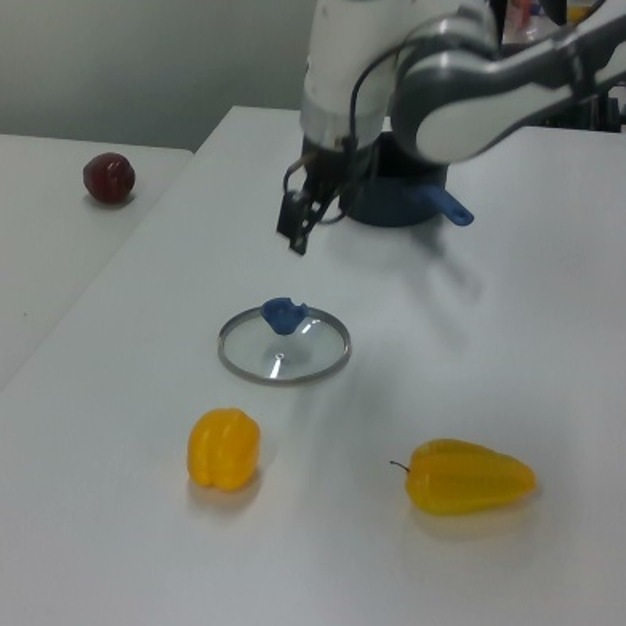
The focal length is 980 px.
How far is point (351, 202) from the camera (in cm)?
116.7
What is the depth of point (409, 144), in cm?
89.1
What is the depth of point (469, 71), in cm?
84.6
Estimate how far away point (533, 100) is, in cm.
84.0
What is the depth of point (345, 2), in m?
0.88
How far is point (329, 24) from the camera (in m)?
0.90
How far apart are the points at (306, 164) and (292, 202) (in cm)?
4.4
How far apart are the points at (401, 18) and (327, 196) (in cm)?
23.5
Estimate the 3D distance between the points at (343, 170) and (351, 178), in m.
0.02
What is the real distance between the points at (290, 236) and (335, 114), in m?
0.17
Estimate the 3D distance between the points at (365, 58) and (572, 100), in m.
0.19
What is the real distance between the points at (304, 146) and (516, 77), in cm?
26.5
